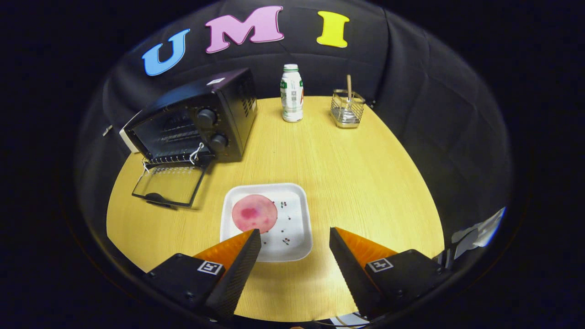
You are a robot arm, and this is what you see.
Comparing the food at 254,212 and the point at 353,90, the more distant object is the point at 353,90.
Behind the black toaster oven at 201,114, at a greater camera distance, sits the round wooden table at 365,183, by 8.2 centimetres.
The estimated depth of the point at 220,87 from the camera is 18.9 centimetres.
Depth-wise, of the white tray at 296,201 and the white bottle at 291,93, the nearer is the white tray.
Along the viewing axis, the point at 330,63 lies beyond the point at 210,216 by 30.3 centimetres.
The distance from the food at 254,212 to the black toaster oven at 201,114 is 21.6 centimetres.
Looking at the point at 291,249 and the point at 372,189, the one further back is the point at 372,189.
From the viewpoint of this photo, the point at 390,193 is 25.9 centimetres away.
